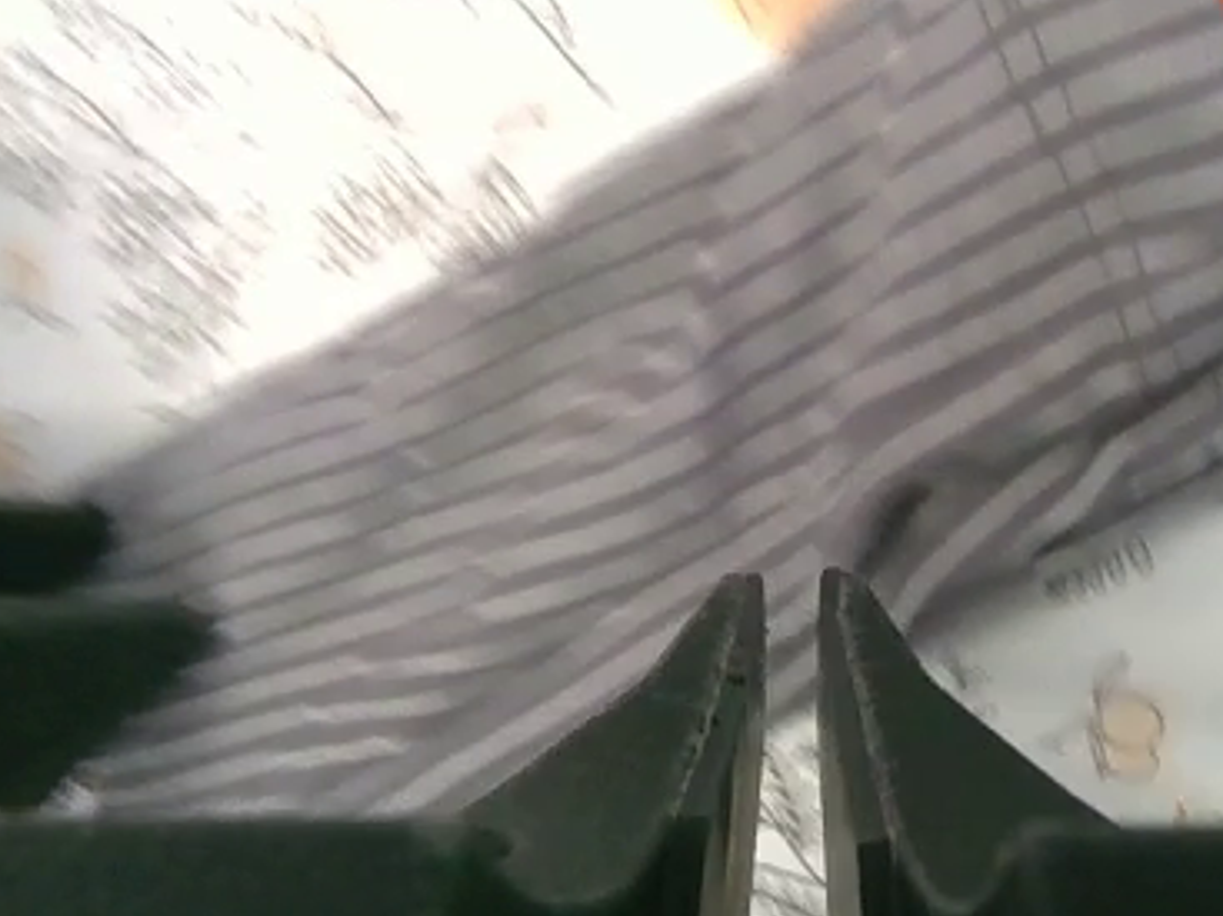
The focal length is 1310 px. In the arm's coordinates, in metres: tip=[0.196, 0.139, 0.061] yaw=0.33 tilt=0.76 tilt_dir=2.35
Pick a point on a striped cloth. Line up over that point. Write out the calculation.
Striped cloth: pixel (1101, 208)
Spot straight below the gripper: (893, 525)
Gap right in the image ~ 0.028 m
Gap up in the image ~ 0.044 m
Image right, in the arm's axes = (cos(yaw), sin(yaw)) = (cos(0.33), sin(0.33)) = (0.946, 0.324)
Image up, in the arm's axes = (-sin(yaw), cos(yaw)) = (-0.324, 0.946)
Move = gap right * image right + gap up * image up = 0.028 * (0.946, 0.324) + 0.044 * (-0.324, 0.946) = (0.012, 0.051) m
Target = tip + move = (0.196, 0.139) + (0.012, 0.051) = (0.208, 0.190) m
Length of the move = sqrt(0.012**2 + 0.051**2) = 0.052 m
Already lined up (within 0.02 m)? 0.052 >= 0.02, so no
